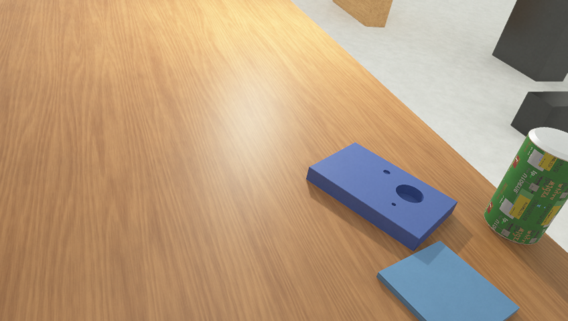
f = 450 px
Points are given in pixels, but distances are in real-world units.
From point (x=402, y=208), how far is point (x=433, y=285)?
9.6 centimeters.
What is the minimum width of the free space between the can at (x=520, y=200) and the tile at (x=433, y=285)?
8.1 centimeters.
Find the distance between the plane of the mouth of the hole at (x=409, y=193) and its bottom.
1.4 centimeters.
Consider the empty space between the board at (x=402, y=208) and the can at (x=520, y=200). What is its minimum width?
3.8 centimeters.
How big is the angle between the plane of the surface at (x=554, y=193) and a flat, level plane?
90°.
